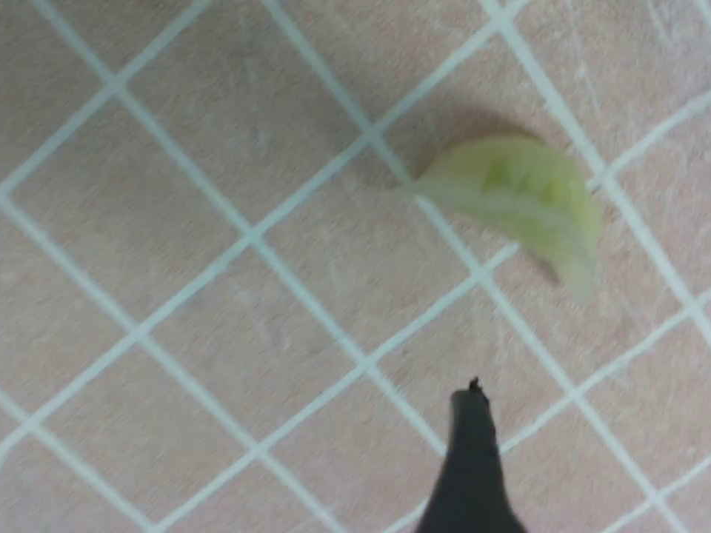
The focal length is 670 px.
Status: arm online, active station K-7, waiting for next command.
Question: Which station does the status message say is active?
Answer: The active station is K-7.

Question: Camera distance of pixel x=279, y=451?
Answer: About 7.8 in from the camera.

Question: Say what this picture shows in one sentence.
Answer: A pale green, dumpling-shaped item rests on a pinkish-tan surface with a grid of light lines, with a dark gripper tip nearby.

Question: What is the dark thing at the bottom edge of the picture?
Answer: It appears to be the tip of the gripper, dark and narrow, reaching into view.

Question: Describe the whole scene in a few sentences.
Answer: The view looks down at a pinkish-tan surface crossed by light lines that form a grid of squares. A pale green, crescent-shaped item that looks like a dumpling sits toward the upper right. A dark gripper tip pokes in from the bottom, and the image is somewhat blurry.

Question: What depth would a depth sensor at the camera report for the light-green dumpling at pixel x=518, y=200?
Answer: The camera is 6.4 in from the light-green dumpling at pixel x=518, y=200.

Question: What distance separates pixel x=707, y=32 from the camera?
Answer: Maybe 6.8 in.

